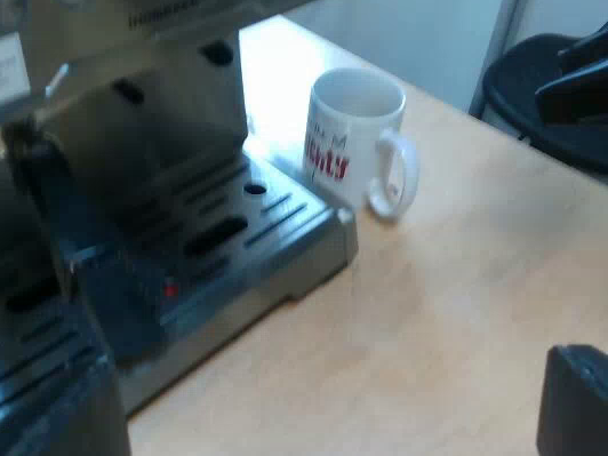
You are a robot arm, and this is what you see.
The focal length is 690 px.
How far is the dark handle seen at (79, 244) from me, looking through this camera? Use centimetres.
Close to 27.7 centimetres.
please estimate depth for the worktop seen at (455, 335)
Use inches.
Somewhere near 20.4 inches.
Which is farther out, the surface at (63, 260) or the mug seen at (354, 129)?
It's the mug seen at (354, 129).
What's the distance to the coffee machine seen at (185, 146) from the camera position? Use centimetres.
The depth is 52.9 centimetres.
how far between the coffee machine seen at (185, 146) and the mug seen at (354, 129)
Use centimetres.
About 13.2 centimetres, straight-line.
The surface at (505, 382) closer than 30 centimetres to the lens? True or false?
False.
